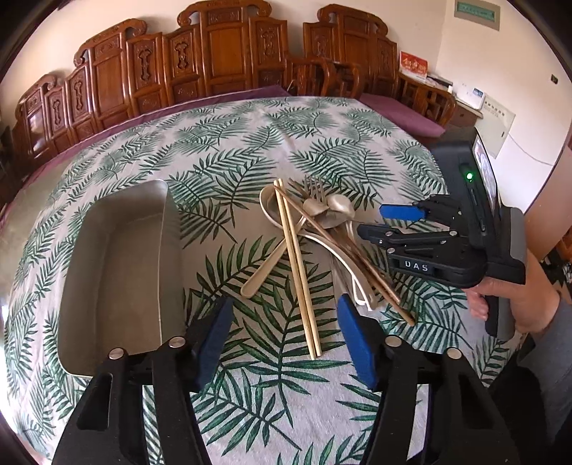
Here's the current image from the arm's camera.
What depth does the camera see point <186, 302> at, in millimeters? Close to 188 mm.
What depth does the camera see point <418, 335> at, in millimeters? Close to 173 mm.
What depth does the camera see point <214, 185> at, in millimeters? Close to 291 mm.
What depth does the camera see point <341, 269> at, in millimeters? Close to 217 mm.
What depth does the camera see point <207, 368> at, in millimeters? Close to 67 mm.
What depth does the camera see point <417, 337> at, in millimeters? Close to 171 mm.
